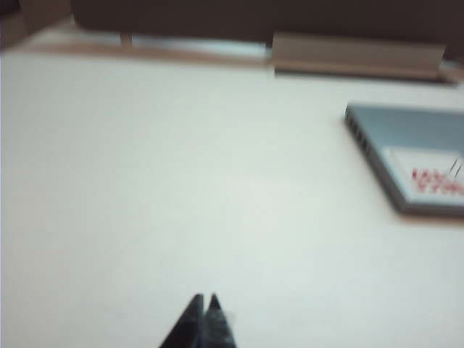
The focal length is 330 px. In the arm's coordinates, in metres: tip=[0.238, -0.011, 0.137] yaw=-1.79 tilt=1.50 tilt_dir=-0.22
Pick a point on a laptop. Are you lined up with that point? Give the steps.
Laptop: pixel (413, 148)
Going straight down, the gripper lands: below the image
Error right in the image ~ 0.221 m
Error up in the image ~ 0.291 m
Image right, in the arm's axes = (cos(yaw), sin(yaw)) = (cos(-1.79), sin(-1.79)) = (-0.217, -0.976)
Image up, in the arm's axes = (-sin(yaw), cos(yaw)) = (0.976, -0.217)
Move = error right * image right + error up * image up = 0.221 * (-0.217, -0.976) + 0.291 * (0.976, -0.217) = (0.236, -0.279) m
Goal = tip + move = (0.238, -0.011) + (0.236, -0.279) = (0.474, -0.290) m
Length of the move = sqrt(0.236**2 + (-0.279)**2) = 0.365 m
Lined up (within 0.02 m)? 0.365 >= 0.02, so no
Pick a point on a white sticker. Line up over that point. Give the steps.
White sticker: pixel (429, 175)
Going straight down, the gripper lands: below the image
Error right in the image ~ 0.214 m
Error up in the image ~ 0.234 m
Image right, in the arm's axes = (cos(yaw), sin(yaw)) = (cos(-1.79), sin(-1.79)) = (-0.217, -0.976)
Image up, in the arm's axes = (-sin(yaw), cos(yaw)) = (0.976, -0.217)
Move = error right * image right + error up * image up = 0.214 * (-0.217, -0.976) + 0.234 * (0.976, -0.217) = (0.182, -0.260) m
Goal = tip + move = (0.238, -0.011) + (0.182, -0.260) = (0.420, -0.271) m
Length of the move = sqrt(0.182**2 + (-0.260)**2) = 0.317 m
Lined up already (within 0.02 m)? 0.317 >= 0.02, so no
